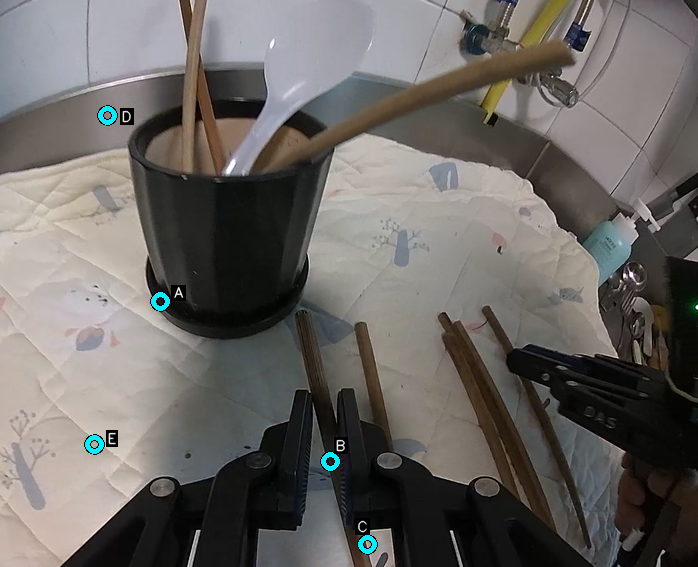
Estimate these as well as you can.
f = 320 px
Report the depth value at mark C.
12.6 centimeters
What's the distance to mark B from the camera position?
14.9 centimeters
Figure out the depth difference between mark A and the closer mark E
5.7 centimeters
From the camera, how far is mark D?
17.6 centimeters
